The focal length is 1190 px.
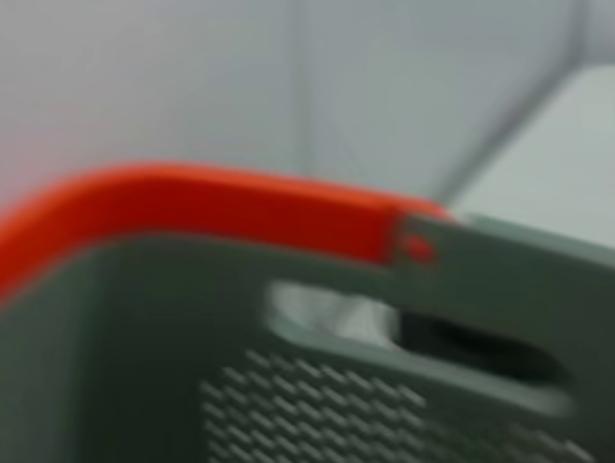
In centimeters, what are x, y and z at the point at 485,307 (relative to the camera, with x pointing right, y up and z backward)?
(5.7, -2.4, -38.1)

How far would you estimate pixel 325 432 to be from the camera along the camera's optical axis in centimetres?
44.1

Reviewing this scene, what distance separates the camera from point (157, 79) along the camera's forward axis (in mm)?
471

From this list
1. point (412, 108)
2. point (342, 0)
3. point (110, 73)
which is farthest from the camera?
point (412, 108)

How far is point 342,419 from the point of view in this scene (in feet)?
1.424

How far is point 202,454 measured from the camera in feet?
1.525

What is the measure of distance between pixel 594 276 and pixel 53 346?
18.6cm

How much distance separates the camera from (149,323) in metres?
0.436

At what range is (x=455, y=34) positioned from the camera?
0.715 meters

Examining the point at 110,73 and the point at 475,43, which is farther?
the point at 475,43

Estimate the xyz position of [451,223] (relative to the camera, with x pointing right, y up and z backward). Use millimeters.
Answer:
(45, 2, -375)

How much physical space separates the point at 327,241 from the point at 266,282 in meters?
0.032

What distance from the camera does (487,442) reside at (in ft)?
1.350

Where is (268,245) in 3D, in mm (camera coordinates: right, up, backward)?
(-13, -5, -407)

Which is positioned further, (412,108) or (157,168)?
(412,108)

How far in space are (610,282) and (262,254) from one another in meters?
0.118

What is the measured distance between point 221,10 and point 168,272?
0.438ft

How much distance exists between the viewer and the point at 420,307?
393mm

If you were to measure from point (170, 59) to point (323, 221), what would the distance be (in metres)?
0.122

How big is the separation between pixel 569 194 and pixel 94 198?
40.0 centimetres

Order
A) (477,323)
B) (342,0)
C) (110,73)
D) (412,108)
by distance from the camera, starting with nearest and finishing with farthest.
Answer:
(477,323) → (110,73) → (342,0) → (412,108)

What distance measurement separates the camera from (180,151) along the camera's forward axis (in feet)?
1.626
